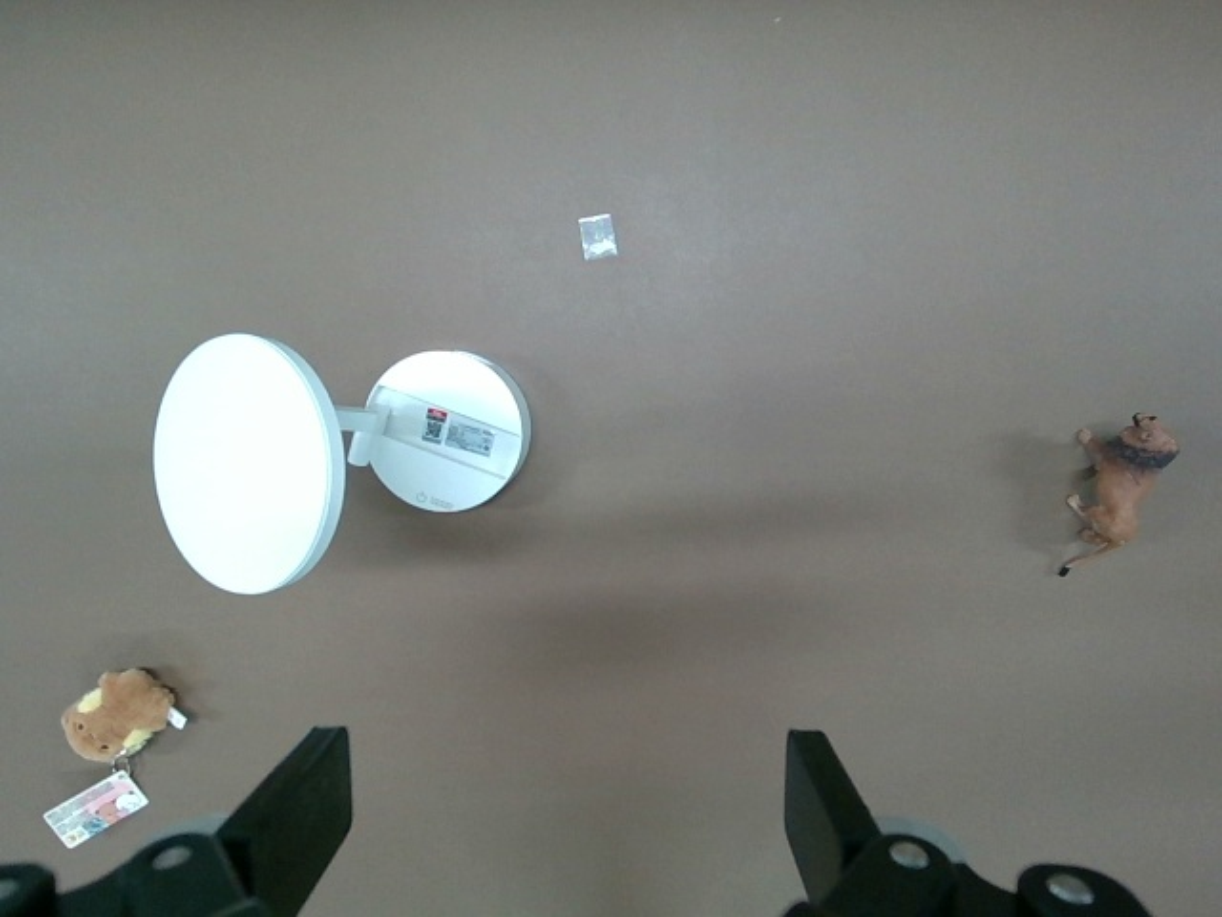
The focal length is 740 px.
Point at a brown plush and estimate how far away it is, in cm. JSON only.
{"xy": [117, 717], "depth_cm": 58.0}
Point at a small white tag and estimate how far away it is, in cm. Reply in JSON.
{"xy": [79, 820], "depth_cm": 63.1}
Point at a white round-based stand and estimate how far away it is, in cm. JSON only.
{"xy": [249, 440], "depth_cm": 33.2}
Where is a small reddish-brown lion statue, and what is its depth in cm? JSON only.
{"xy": [1131, 459], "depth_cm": 49.1}
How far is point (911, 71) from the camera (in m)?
0.512
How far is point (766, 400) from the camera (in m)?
0.551
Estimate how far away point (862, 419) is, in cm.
55.0
